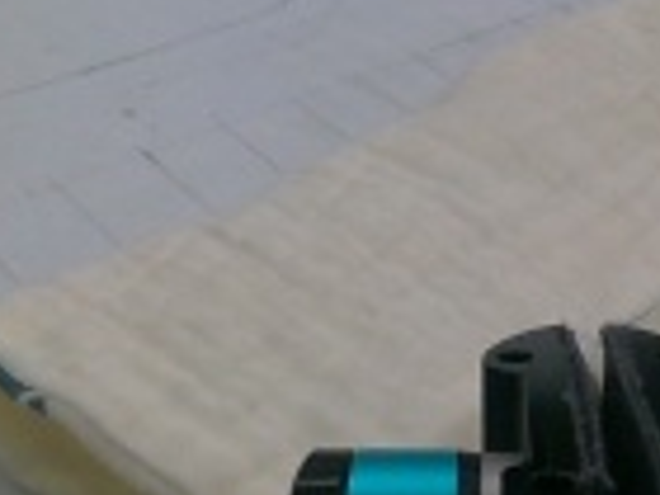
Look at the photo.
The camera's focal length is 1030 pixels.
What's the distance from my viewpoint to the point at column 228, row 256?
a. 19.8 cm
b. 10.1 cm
a
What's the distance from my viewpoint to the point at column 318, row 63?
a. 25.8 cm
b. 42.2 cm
a
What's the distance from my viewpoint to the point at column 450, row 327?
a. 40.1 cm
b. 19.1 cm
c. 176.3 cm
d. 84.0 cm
b
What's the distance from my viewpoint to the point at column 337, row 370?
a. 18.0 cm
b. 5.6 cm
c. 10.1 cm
a
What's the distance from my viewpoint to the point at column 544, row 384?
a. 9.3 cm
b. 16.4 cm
a
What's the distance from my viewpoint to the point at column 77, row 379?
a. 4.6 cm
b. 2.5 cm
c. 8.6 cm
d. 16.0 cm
d
